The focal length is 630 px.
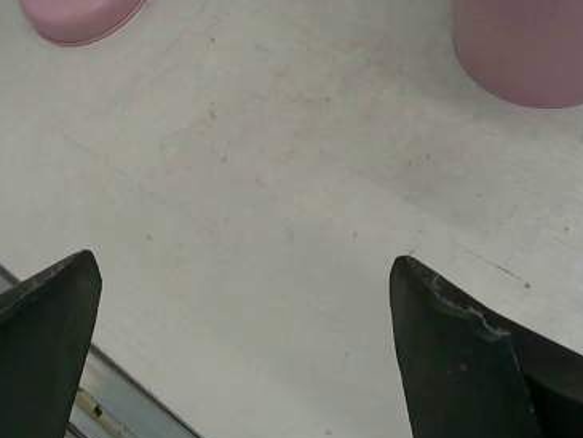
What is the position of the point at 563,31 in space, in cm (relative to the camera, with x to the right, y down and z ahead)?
(11.9, -8.2, 27.4)

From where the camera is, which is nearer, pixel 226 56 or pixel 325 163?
pixel 325 163

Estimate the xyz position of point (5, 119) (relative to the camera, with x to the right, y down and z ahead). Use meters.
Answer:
(-0.209, -0.073, 0.445)

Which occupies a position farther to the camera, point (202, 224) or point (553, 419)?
point (202, 224)

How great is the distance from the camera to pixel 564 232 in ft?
1.029

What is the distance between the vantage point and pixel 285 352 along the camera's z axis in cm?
33.4

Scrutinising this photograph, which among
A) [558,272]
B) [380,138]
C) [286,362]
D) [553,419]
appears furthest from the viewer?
[380,138]

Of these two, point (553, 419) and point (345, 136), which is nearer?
point (553, 419)

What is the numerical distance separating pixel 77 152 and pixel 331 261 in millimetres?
194

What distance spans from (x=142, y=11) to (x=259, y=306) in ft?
0.772

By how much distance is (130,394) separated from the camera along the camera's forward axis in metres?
0.356

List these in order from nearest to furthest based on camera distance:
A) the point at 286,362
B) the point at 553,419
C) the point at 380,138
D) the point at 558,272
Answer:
the point at 553,419 → the point at 558,272 → the point at 286,362 → the point at 380,138

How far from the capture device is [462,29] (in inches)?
12.81

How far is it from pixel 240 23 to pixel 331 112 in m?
0.098

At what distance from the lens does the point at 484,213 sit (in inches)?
12.91

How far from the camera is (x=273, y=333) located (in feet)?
1.111

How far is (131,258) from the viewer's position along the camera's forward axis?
379 millimetres

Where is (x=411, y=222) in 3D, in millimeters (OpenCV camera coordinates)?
(64, 2, 337)

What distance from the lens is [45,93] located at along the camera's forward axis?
442 mm

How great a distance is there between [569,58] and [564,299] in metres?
0.114

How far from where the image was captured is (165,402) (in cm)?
34.3

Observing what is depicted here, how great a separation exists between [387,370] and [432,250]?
0.066m

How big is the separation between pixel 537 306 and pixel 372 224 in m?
0.092
